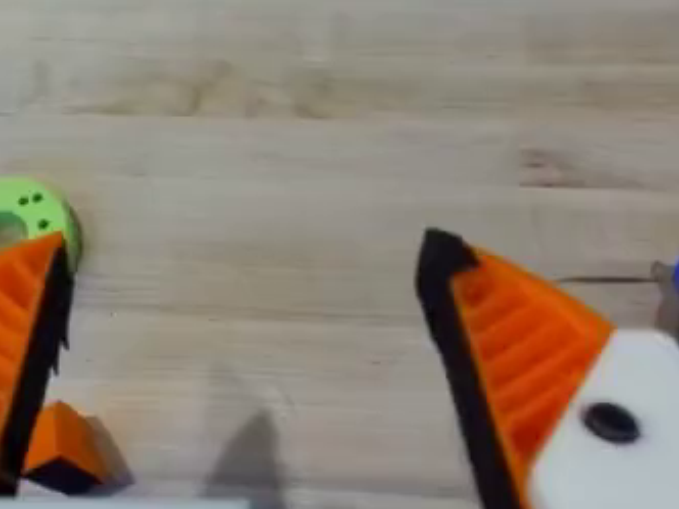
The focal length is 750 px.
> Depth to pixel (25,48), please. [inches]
19.6 in or so.
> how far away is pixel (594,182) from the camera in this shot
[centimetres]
Somewhere near 46.6 cm.
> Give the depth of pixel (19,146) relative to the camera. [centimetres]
About 46.5 cm.
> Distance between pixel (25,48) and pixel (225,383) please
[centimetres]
approx 28.2 cm
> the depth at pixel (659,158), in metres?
Maybe 0.474 m.
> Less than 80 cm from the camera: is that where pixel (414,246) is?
yep
